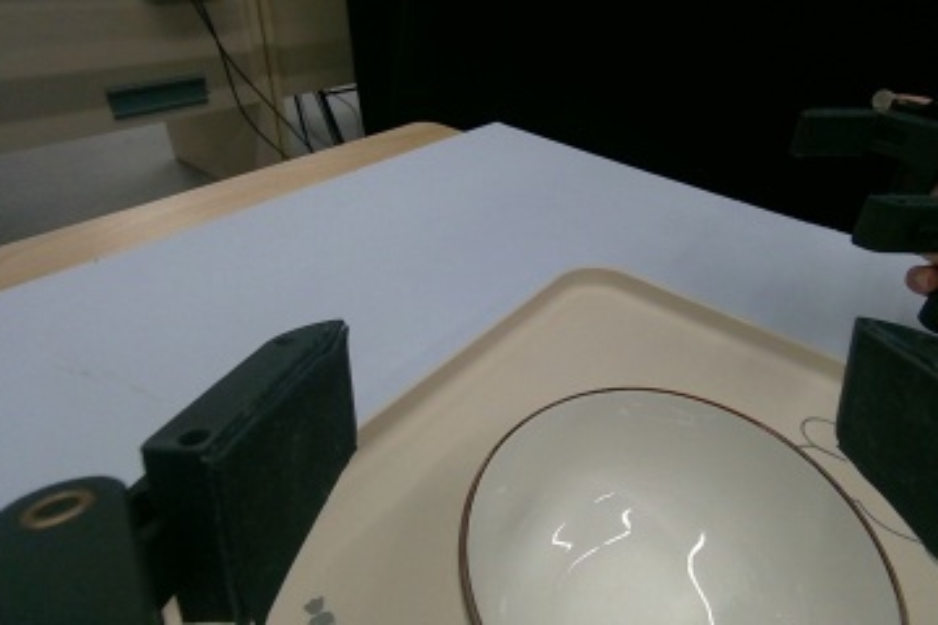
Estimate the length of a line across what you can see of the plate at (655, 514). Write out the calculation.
True size ~ 11.3 cm
Opposite edges: (465, 506), (853, 506)
Size in pixels = 853 - 465 = 388 px
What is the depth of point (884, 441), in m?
0.086
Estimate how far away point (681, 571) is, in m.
0.197
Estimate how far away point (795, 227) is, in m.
0.467
